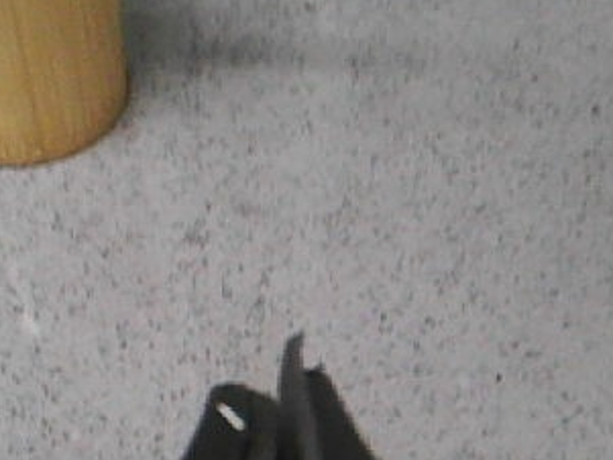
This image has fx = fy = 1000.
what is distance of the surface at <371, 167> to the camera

378 mm

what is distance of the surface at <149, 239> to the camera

353 mm

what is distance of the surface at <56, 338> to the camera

327 mm

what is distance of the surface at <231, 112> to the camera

391 mm

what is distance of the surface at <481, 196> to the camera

372 mm

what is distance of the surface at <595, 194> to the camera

375 mm

